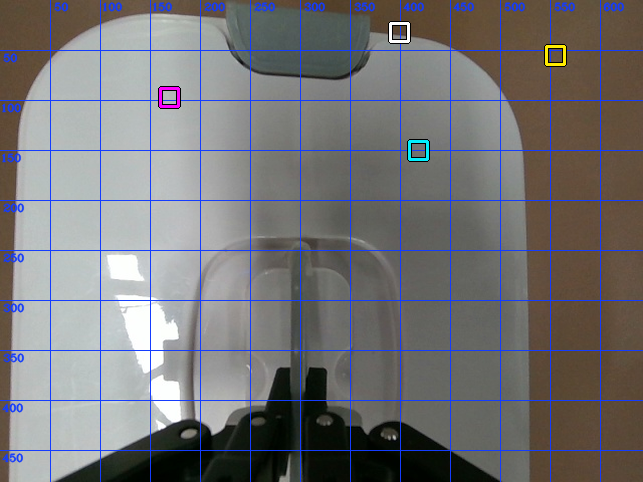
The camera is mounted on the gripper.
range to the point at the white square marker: 33.7 cm.
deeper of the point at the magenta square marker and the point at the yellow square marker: The point at the yellow square marker.
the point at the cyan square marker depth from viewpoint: 19.1 cm.
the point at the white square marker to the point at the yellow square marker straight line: 15.8 cm.
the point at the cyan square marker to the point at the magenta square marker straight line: 12.0 cm.
